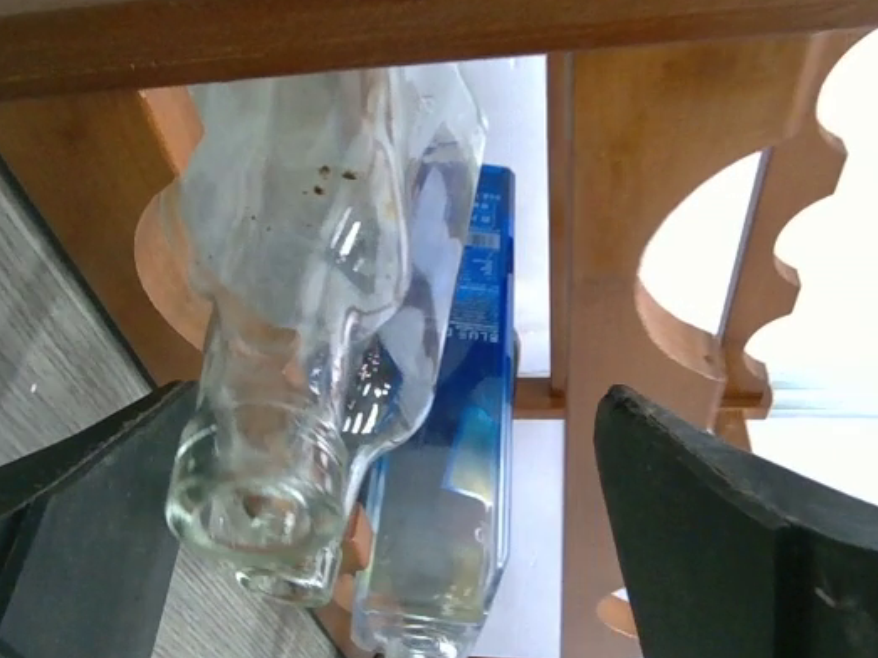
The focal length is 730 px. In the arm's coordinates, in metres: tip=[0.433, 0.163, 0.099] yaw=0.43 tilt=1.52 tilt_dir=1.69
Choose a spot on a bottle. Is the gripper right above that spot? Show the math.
Bottle: pixel (439, 494)
Going straight down, the gripper lands at: (44, 413)
Error right in the picture ~ 0.179 m
Error up in the picture ~ 0.005 m (as if seen from straight overhead; perspective puts the point's pixel below the landing spot)
Picture right, in the arm's axes = (cos(yaw), sin(yaw)) = (cos(0.43), sin(0.43)) = (0.909, 0.417)
Picture up, in the arm's axes = (-sin(yaw), cos(yaw)) = (-0.417, 0.909)
Move = error right * picture right + error up * picture up = 0.179 * (0.909, 0.417) + 0.005 * (-0.417, 0.909) = (0.161, 0.079) m
New position = tip + move = (0.433, 0.163) + (0.161, 0.079) = (0.594, 0.242) m
Distance to move = sqrt(0.161**2 + 0.079**2) = 0.179 m
Lined up (within 0.02 m)? 0.179 >= 0.02, so no
